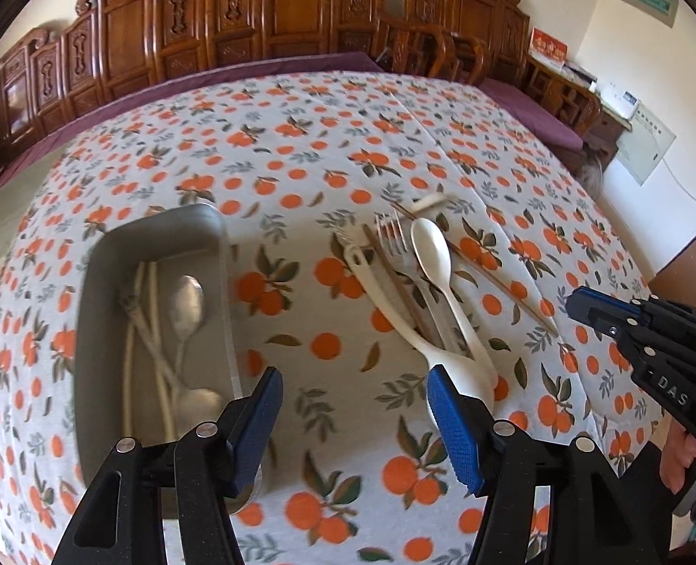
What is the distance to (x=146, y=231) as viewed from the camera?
0.656 ft

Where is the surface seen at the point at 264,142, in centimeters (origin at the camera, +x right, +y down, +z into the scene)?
(-10.9, -18.3, 34.2)

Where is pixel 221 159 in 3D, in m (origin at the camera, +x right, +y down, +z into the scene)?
(-0.157, -0.153, 0.319)

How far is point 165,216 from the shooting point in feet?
0.65

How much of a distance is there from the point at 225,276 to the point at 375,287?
118 mm

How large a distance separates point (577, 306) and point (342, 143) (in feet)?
1.06

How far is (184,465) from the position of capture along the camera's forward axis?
0.06 metres

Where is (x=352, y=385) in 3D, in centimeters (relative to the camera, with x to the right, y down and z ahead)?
(0.3, 7.1, 19.5)

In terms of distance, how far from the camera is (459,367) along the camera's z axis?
0.592 ft

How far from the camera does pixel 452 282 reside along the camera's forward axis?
25.0 cm

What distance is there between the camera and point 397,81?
0.53m

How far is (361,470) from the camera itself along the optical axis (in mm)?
163

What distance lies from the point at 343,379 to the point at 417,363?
2.21 inches

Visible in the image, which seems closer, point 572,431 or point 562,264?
point 572,431

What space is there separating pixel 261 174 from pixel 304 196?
0.06m

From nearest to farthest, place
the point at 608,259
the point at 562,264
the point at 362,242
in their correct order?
the point at 362,242 → the point at 562,264 → the point at 608,259

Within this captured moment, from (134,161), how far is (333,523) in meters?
0.48

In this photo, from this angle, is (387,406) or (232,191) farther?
(232,191)

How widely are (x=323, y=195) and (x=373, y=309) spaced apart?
0.444ft

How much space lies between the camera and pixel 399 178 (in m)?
0.32

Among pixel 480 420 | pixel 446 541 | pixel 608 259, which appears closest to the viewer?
pixel 480 420

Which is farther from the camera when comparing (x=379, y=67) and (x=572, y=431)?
(x=379, y=67)

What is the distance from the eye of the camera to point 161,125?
1.233ft
